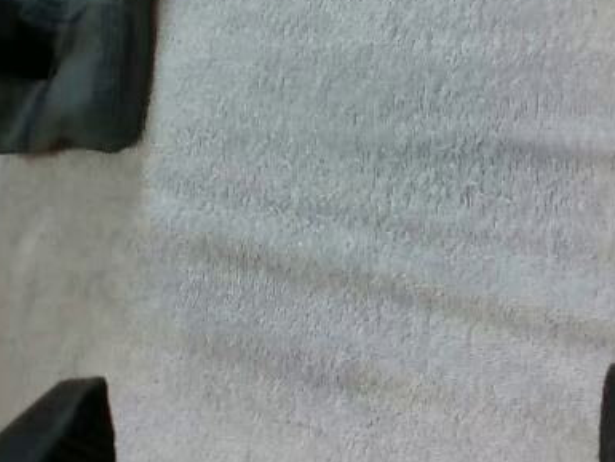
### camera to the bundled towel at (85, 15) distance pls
574 millimeters.

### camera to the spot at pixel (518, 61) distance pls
394 millimeters.

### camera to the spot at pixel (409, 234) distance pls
410 millimeters.

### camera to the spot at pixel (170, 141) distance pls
518 millimeters.

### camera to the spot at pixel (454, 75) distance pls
413 millimeters.

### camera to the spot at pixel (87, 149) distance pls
569 millimeters.

